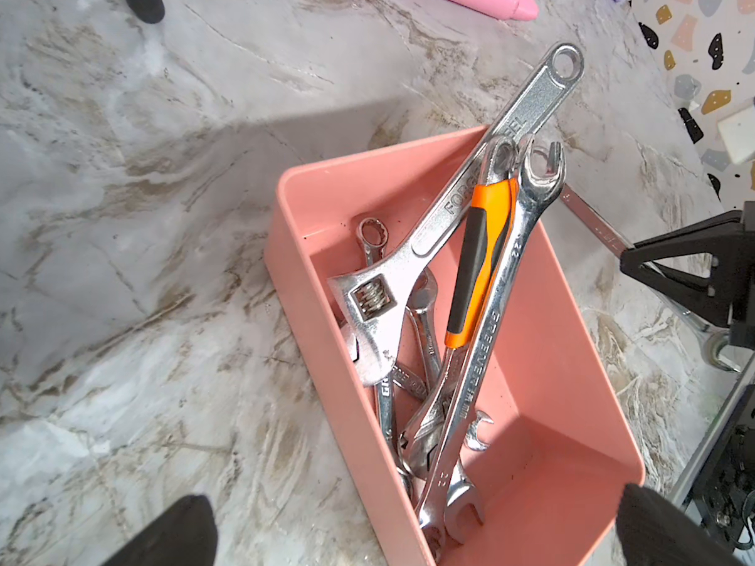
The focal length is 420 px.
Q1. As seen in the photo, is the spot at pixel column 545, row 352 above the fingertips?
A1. Yes.

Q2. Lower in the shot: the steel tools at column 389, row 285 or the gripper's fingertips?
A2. The gripper's fingertips.

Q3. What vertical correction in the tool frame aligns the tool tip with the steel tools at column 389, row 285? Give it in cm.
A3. Down by 3.3 cm.

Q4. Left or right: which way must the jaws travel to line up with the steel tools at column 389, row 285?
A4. Left.

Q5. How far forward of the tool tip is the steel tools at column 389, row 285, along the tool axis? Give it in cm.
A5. 15.8 cm.

